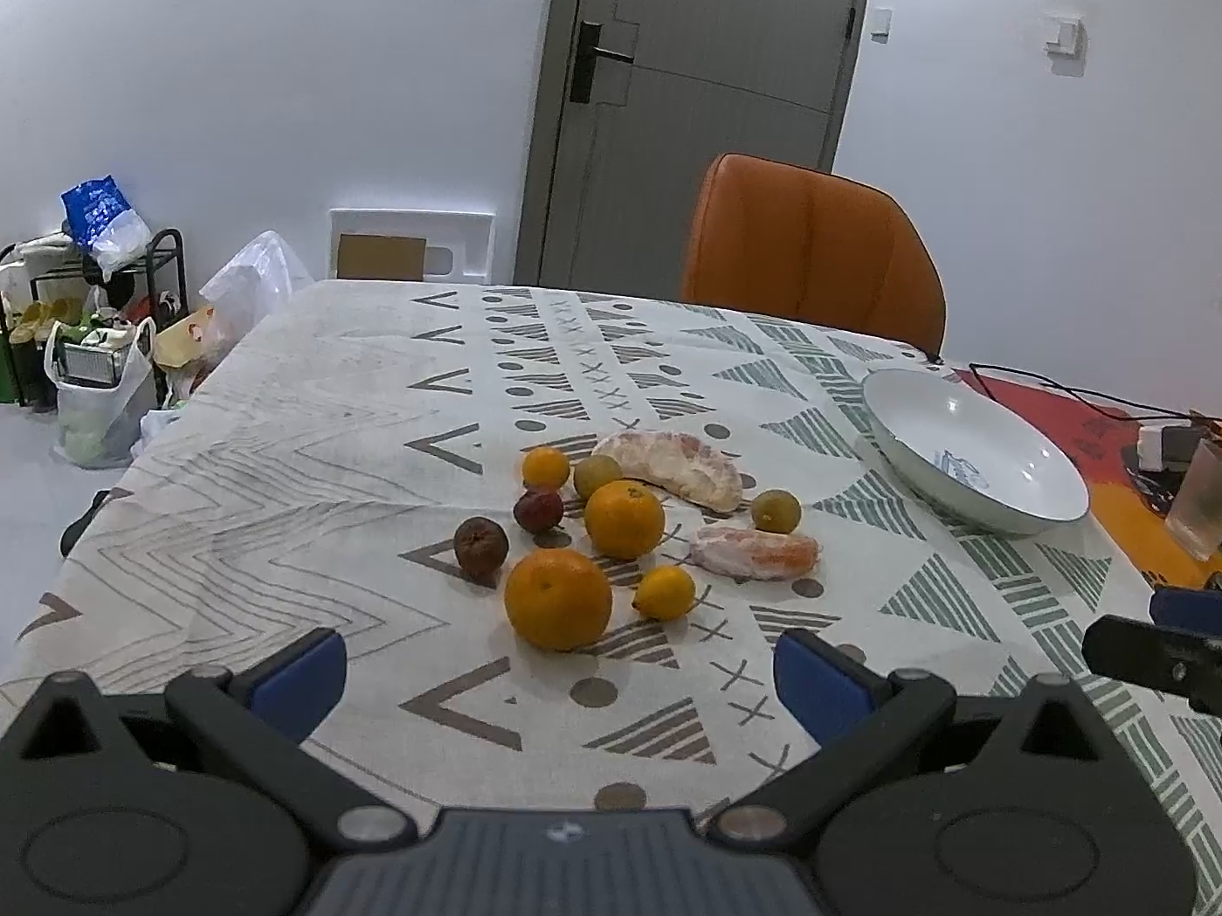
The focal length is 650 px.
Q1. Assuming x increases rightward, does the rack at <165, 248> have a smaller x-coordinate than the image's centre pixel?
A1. yes

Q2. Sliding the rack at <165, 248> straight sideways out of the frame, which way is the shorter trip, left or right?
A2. left

